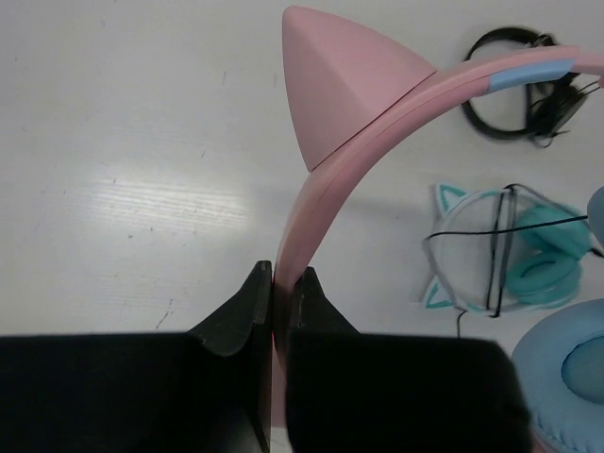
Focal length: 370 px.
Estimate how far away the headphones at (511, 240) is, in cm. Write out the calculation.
Physical size ~ 17.0 cm
Edges: (511, 185), (511, 310)
Size in pixels = 310 - 185 = 125 px
Distance = focal length * physical size / size in pixels = 370 * 17.0 / 125 = 50.3 cm
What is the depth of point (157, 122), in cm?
45.0
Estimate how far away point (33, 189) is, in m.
0.427
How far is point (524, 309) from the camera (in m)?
0.488
